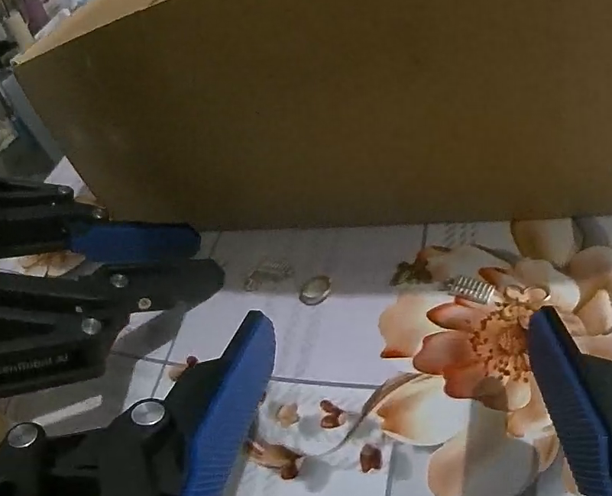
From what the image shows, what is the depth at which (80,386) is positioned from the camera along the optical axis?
0.194m

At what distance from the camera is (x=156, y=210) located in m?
0.226

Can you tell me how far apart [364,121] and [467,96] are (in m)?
0.035

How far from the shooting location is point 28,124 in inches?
53.40

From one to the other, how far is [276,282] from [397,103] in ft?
0.292

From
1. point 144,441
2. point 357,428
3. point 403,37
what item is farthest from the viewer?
point 357,428

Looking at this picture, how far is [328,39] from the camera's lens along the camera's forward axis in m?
0.125

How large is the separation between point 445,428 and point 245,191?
0.120 m

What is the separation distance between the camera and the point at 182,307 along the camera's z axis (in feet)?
0.661

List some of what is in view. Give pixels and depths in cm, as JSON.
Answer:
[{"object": "cardboard box", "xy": [414, 75], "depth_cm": 12.7}]

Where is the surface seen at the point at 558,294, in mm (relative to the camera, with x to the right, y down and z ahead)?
(83, 17, 140)

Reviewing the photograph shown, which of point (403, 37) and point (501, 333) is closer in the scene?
point (403, 37)

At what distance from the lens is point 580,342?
127 millimetres

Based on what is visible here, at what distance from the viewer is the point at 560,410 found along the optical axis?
0.276 feet

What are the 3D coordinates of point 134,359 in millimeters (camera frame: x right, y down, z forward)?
(-76, 49, 193)

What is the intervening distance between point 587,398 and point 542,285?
3.13 inches

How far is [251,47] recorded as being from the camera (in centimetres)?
13.4

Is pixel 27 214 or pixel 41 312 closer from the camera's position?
pixel 41 312
